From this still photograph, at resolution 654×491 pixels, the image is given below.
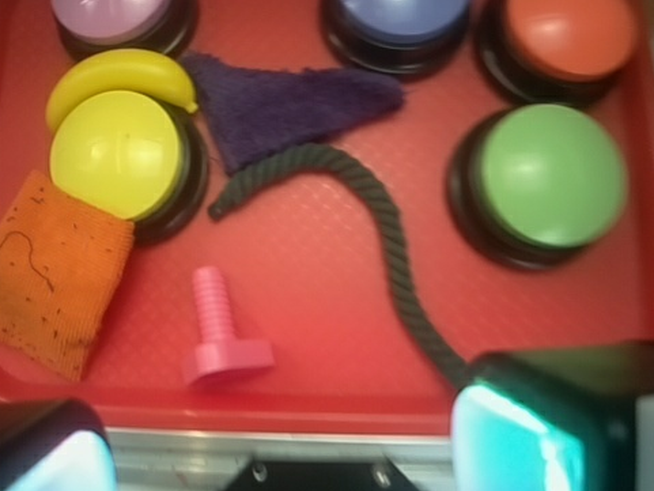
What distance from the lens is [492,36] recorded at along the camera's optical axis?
0.247 m

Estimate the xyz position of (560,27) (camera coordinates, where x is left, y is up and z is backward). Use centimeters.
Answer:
(-11.9, 11.0, -23.2)

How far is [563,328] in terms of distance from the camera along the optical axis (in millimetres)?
244

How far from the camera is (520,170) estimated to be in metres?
0.223

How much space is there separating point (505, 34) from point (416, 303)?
0.148 m

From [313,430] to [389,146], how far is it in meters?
0.157

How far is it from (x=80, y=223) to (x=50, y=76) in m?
0.114

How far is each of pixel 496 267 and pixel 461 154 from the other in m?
0.063

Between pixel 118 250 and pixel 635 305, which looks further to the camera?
pixel 635 305

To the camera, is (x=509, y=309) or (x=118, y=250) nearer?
(x=118, y=250)

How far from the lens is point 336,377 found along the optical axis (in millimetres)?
235

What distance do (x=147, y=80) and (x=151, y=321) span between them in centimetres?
12.9

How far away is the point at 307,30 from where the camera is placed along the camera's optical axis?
26.4 cm

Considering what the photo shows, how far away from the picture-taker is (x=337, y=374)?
0.236m

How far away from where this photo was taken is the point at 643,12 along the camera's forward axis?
25.7 centimetres

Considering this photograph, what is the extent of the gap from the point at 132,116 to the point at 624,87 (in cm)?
27.4

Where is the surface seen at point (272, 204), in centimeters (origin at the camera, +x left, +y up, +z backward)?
(3.0, 2.3, -24.7)

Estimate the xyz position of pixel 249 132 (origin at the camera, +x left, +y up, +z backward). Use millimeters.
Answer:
(41, 61, -240)

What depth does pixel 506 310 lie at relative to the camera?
0.800ft

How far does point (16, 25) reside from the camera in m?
0.262
